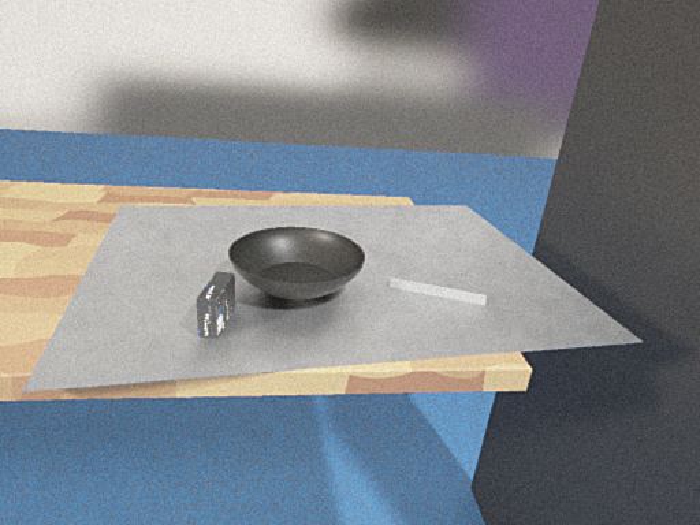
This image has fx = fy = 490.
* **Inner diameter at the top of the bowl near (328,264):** 15.4cm
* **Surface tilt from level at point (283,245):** 46°
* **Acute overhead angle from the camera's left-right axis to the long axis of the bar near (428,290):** 15°
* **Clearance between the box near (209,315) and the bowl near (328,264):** 1.0cm
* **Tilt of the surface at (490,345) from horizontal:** 0°
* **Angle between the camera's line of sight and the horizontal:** 25°
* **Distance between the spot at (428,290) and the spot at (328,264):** 12.9cm
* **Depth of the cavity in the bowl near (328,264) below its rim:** 3.6cm
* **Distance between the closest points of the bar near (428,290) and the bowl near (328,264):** 4.5cm
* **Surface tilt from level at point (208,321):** 90°
